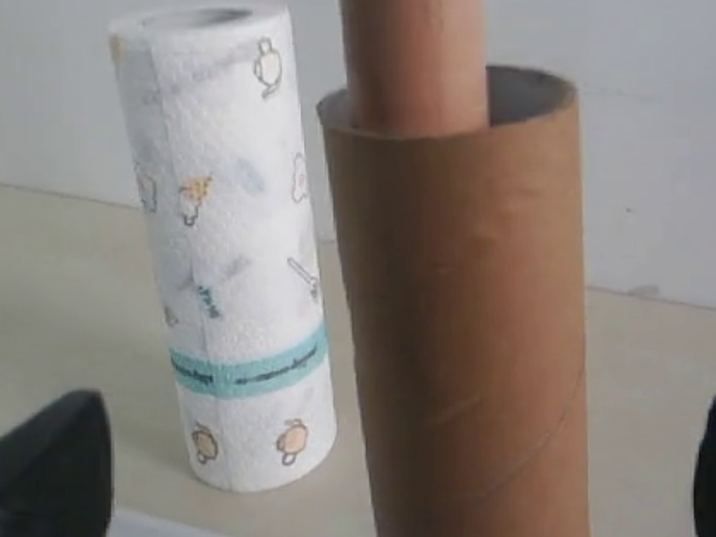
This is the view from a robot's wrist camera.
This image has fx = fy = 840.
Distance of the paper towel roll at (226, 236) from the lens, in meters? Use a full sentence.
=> The depth of the paper towel roll at (226, 236) is 0.392 m.
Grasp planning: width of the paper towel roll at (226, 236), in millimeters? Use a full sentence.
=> The estimated width of the paper towel roll at (226, 236) is 79 mm.
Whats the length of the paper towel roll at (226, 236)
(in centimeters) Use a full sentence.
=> The true length of the paper towel roll at (226, 236), not its pixel size, is 24.9 cm.
